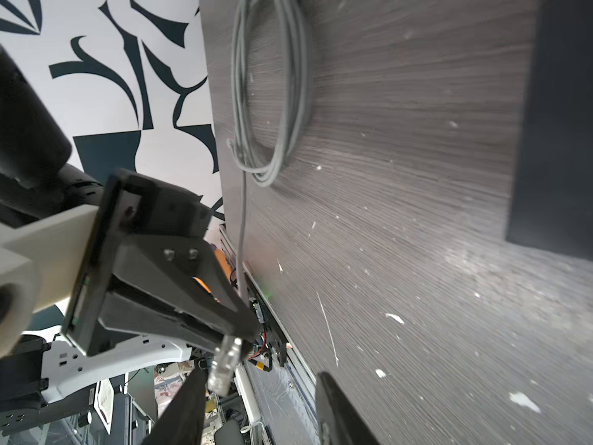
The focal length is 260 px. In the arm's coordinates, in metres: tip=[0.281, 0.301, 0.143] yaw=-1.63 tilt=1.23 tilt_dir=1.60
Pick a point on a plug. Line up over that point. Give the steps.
Plug: pixel (226, 359)
Spot straight below the gripper: (488, 294)
Gap right in the image ≈ -0.023 m
Gap up in the image ≈ -0.014 m
Image right, in the arm's axes = (cos(yaw), sin(yaw)) = (cos(-1.63), sin(-1.63)) = (-0.059, -0.998)
Image up, in the arm's axes = (-sin(yaw), cos(yaw)) = (0.998, -0.059)
Move = gap right × image right + gap up × image up = -0.023 × (-0.059, -0.998) + (-0.014) × (0.998, -0.059) = (-0.013, 0.024) m
Target = tip + move = (0.281, 0.301) + (-0.013, 0.024) = (0.268, 0.325) m
Length of the move = √((-0.013)² + 0.024²) = 0.027 m
Lined up before moving (within 0.02 m)? 0.027 ≥ 0.02, so no
